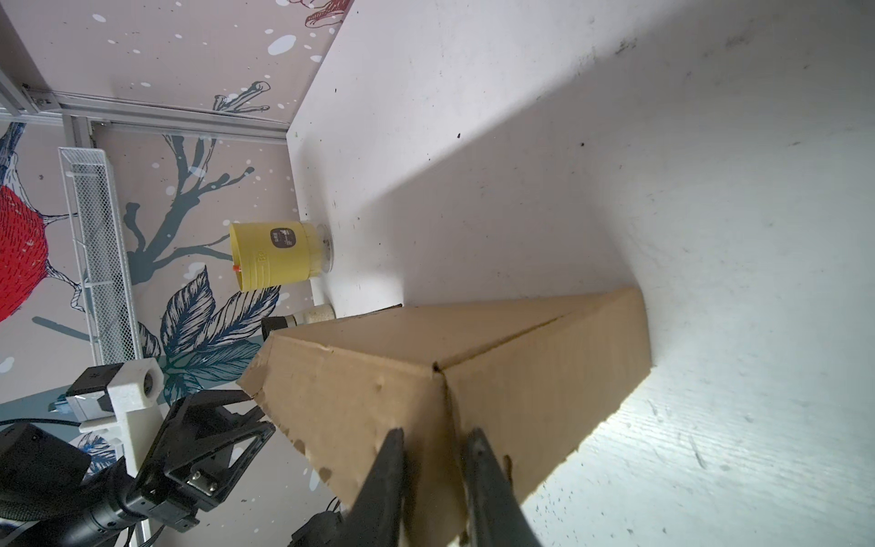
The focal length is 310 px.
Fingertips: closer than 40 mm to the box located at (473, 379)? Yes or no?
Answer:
yes
